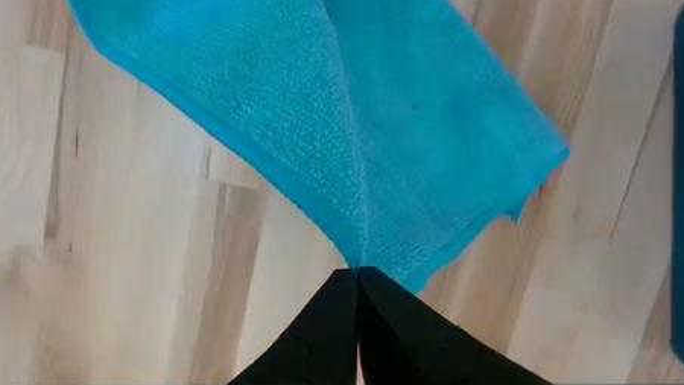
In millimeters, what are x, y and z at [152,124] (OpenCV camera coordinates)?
(-112, -41, 285)

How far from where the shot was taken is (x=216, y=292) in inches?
12.04

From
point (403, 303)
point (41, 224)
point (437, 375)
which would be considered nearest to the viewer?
point (437, 375)

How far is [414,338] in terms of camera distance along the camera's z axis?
0.071 meters

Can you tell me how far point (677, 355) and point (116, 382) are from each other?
0.369 m

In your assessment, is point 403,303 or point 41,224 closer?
point 403,303

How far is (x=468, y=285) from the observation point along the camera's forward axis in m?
0.321

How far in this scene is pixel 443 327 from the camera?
0.246ft

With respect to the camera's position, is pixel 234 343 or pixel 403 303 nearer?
pixel 403 303

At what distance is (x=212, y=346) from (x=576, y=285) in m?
0.240

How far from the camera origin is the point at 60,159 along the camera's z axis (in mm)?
283

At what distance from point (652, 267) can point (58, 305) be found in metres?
0.383

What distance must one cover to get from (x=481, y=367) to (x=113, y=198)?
276mm

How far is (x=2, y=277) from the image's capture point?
29.1cm

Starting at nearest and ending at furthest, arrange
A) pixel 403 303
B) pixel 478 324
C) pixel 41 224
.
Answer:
pixel 403 303
pixel 41 224
pixel 478 324

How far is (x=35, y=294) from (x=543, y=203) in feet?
1.065

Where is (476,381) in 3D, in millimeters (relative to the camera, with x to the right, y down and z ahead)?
(16, 23, 59)

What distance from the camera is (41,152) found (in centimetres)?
28.1

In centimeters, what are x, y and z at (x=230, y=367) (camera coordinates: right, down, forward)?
(-7.4, 11.5, 31.5)

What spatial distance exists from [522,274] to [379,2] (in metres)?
0.190

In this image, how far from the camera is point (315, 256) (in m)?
0.308

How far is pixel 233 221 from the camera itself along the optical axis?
11.78 inches

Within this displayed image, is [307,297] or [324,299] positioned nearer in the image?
[324,299]
